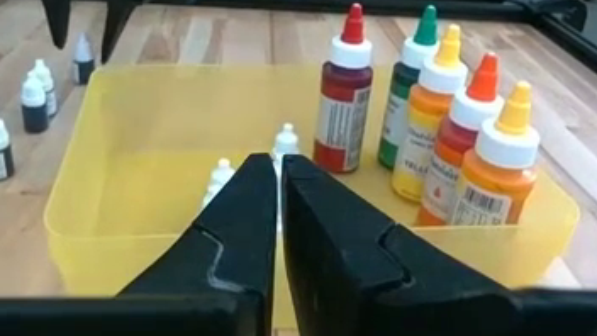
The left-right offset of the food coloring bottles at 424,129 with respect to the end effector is 0.109 m right.
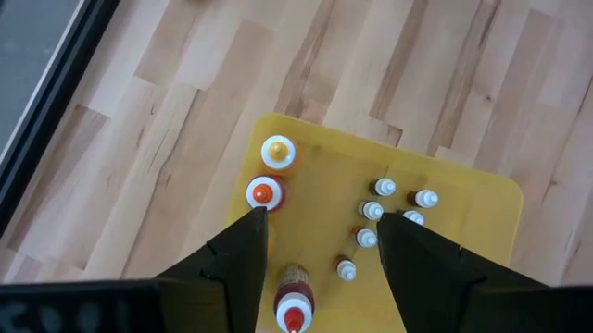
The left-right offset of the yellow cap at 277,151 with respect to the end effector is 0.027 m left.
